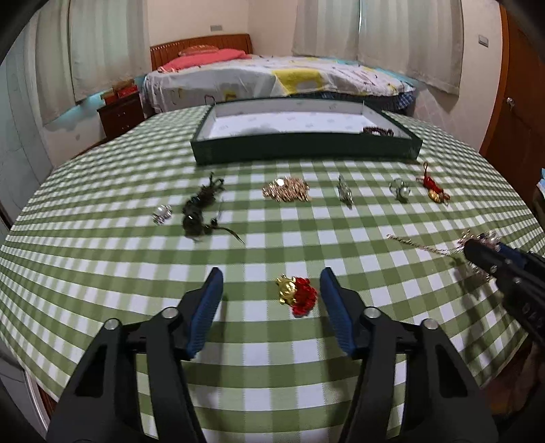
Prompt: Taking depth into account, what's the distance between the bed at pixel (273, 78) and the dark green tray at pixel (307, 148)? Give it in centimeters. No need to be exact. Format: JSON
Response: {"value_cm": 43}

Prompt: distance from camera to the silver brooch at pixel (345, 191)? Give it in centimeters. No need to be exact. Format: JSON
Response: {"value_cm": 20}

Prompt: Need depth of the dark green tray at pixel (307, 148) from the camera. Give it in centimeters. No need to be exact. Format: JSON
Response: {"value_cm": 25}

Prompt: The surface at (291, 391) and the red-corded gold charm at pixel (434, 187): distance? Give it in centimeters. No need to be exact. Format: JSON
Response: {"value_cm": 26}

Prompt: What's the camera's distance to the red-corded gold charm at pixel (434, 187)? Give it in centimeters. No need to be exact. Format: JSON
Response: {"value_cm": 21}

